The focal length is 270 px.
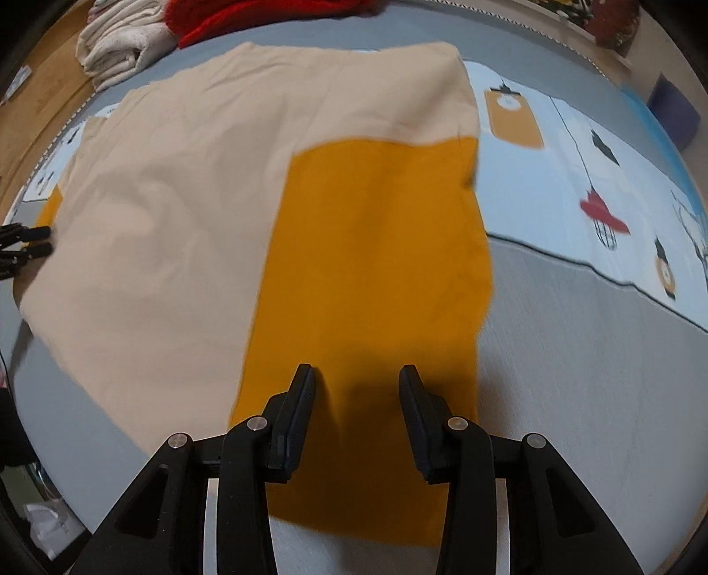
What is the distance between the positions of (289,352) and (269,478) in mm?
66

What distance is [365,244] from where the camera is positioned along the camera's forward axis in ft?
0.456

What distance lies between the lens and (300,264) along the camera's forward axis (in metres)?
0.138

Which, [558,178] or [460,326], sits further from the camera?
[558,178]

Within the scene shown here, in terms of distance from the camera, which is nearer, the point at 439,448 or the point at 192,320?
the point at 439,448

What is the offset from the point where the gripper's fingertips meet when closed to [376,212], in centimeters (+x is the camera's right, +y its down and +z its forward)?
(1.1, -8.5, 1.6)

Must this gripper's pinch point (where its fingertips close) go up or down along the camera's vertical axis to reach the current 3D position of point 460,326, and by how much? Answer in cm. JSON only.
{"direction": "up", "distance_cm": 2.4}

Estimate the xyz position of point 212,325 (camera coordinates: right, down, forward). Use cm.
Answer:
(-8.2, 1.5, 14.2)

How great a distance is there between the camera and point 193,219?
16.8cm

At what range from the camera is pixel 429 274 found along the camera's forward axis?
134 mm

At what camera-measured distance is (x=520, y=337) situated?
0.142 metres

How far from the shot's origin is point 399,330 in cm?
12.5

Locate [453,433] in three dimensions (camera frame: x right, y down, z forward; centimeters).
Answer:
(2.9, 4.0, 7.1)

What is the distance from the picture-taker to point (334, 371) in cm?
11.9

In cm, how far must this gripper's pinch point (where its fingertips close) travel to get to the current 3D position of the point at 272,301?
5.6

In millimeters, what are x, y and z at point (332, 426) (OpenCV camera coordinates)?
(-10, 56, 111)

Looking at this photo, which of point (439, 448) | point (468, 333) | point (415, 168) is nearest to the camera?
point (439, 448)

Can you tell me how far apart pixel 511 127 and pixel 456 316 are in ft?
0.753

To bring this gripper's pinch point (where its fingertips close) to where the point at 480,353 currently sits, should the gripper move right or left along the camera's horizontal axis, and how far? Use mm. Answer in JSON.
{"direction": "right", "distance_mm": 70}

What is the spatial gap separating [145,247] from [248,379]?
140 mm

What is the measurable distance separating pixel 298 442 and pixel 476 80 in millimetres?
400

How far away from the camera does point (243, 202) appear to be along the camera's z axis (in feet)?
0.558

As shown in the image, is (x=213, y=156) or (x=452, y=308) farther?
(x=213, y=156)

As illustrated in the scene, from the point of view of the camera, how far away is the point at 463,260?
5.30 inches

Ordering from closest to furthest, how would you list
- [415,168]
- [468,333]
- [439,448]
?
[439,448]
[468,333]
[415,168]

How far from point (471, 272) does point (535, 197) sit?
4.60 inches

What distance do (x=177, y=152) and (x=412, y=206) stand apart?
0.741 feet
